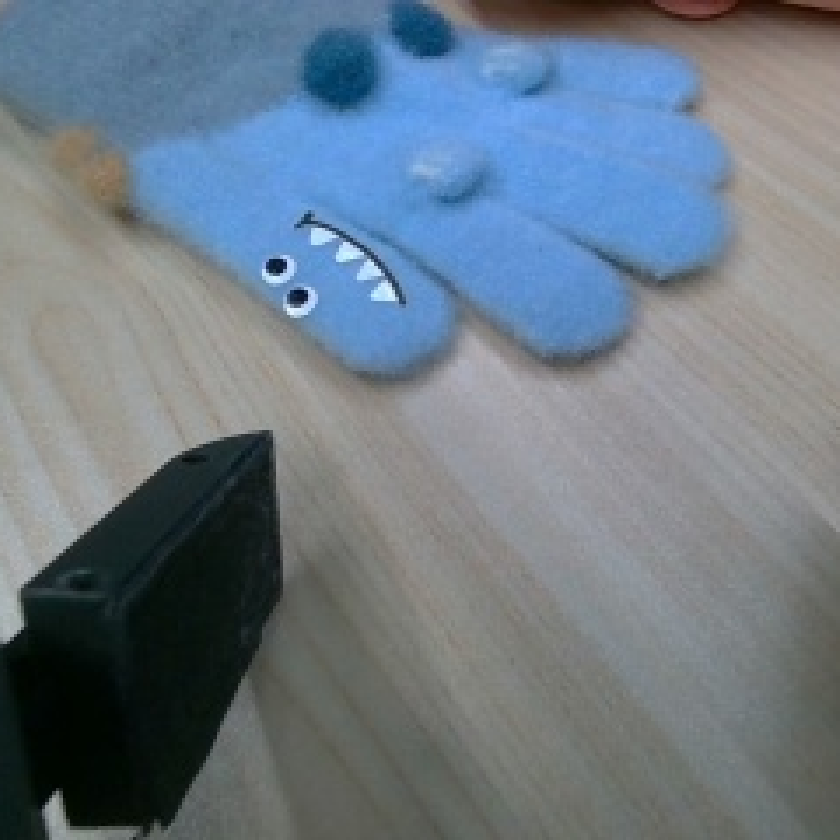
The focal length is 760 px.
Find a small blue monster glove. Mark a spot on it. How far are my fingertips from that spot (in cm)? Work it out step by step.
Where the fingertips would meet: pixel (559, 463), depth ≈ 11.2 cm
Small blue monster glove: pixel (393, 162), depth ≈ 13.0 cm
Ahead = object depth − fingertip depth = 13.0 − 11.2 = 1.8 cm
Right of the fingertips ≈ -2.7 cm
Down from the fingertips ≈ -5.0 cm
Straight-line distance = √(ahead² + right² + down²) = √(1.8² + (-2.7)² + (-5.0)²) = 6.0 cm
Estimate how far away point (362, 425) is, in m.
0.115
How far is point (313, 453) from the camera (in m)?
0.113
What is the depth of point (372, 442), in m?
0.113
